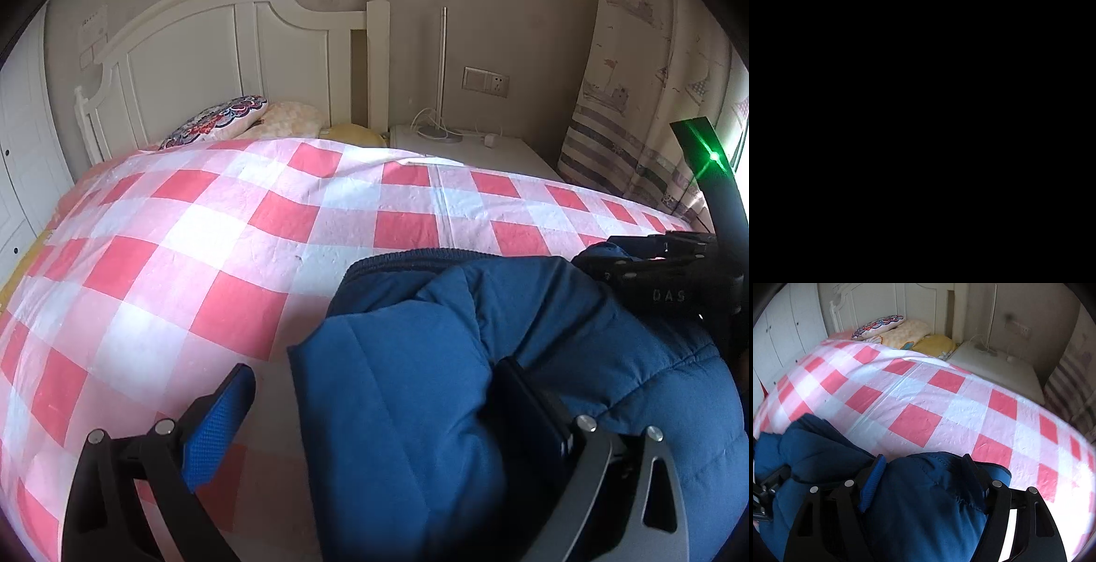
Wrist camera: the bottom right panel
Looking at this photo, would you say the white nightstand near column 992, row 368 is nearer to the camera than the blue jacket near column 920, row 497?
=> Nope.
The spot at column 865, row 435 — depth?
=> Approximately 17.4 cm.
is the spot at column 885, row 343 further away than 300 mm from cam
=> Yep.
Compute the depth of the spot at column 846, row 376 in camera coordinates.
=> Approximately 25.4 cm.
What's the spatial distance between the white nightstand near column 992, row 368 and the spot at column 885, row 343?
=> Approximately 54.7 cm.
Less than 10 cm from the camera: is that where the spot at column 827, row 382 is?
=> Nope.
